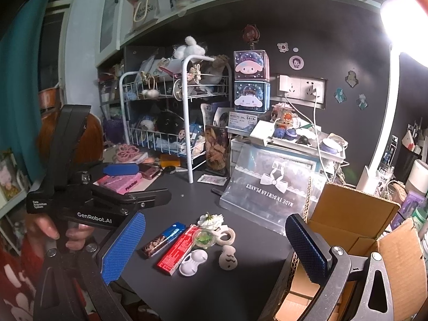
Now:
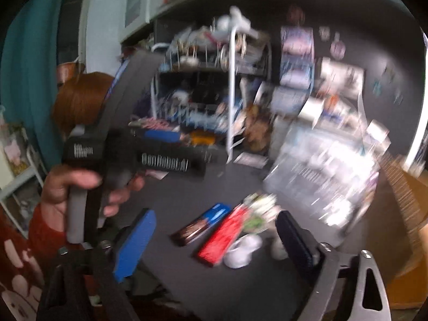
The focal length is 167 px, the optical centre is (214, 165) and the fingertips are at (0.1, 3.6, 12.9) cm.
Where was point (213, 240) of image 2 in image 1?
[169, 253]
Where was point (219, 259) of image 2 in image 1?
[173, 269]
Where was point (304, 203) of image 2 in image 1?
[259, 216]
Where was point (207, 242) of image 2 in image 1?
[165, 255]
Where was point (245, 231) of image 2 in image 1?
[196, 246]
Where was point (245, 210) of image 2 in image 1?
[196, 228]
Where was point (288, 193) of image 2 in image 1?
[244, 208]
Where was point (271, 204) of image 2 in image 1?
[220, 223]
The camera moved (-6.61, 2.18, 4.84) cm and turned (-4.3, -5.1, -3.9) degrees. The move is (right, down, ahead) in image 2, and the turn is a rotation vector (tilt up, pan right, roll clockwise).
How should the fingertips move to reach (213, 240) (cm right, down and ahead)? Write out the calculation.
Match in image 1: (169, 253)
Lens distortion: too large to triangulate
Estimated depth: about 23.8 cm
Right of the camera: about -0.1 cm
Down from the camera: about 11.5 cm
From the fingertips = (right, down, depth) - fingertips = (-0.1, 11.5, 23.8) - (0.1, 3.6, 12.9) = (-0.2, 7.9, 10.9) cm
Between the fingers? no
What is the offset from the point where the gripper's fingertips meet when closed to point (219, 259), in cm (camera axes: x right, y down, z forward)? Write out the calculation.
Match in image 1: (173, 269)
Lens distortion: too large to triangulate
Estimated depth: about 21.1 cm
Right of the camera: about 0.7 cm
Down from the camera: about 13.5 cm
From the fingertips = (right, down, depth) - fingertips = (0.7, 13.5, 21.1) - (0.1, 3.6, 12.9) = (0.6, 9.9, 8.2) cm
Between the fingers? no
